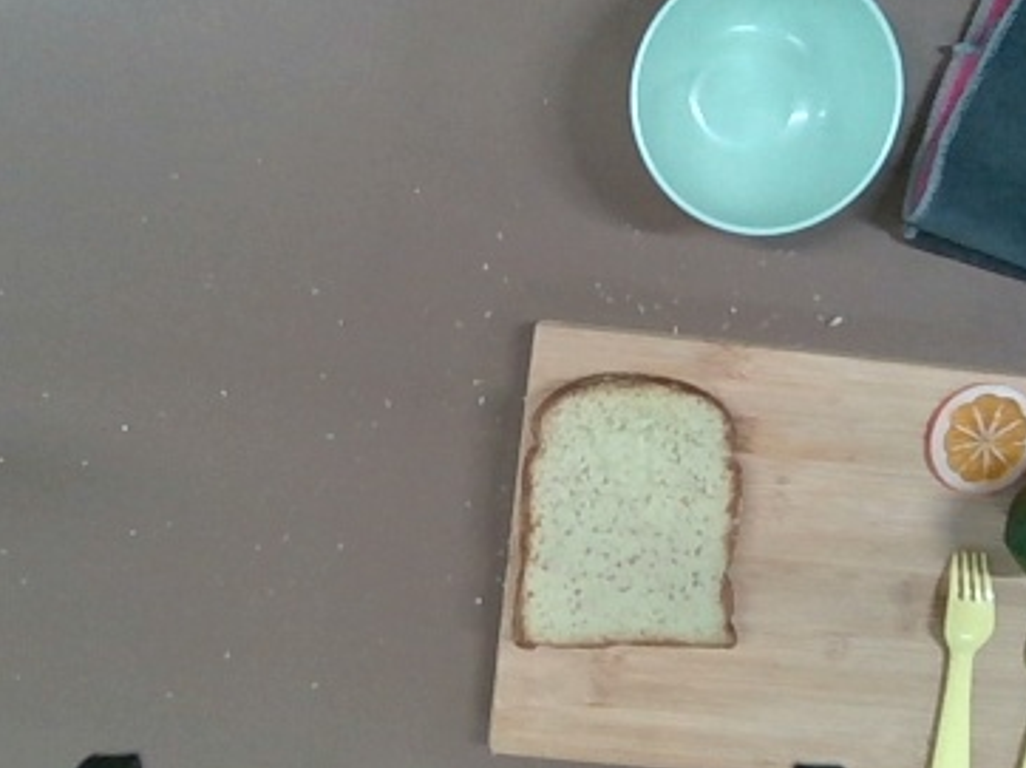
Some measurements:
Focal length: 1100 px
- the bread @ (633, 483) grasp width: 0.107 m.
